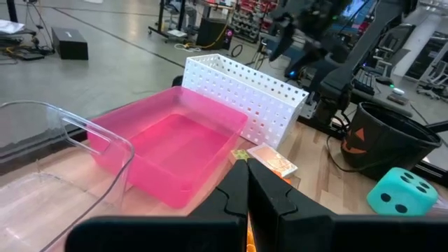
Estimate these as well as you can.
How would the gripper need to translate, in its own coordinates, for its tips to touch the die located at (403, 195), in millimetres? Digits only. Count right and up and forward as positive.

+303, -192, +237

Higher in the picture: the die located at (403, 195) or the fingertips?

the fingertips

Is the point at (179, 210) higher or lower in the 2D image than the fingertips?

lower

